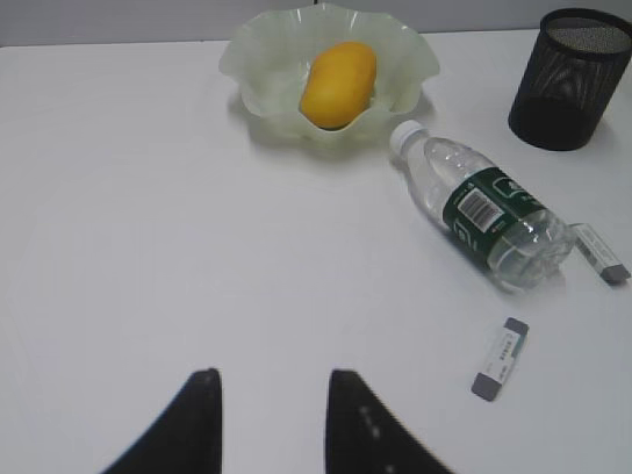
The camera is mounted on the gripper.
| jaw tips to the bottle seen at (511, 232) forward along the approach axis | 0.29m |
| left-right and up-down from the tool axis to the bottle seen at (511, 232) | Right: 0.17m / down: 0.05m |
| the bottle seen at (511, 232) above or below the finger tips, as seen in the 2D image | Above |
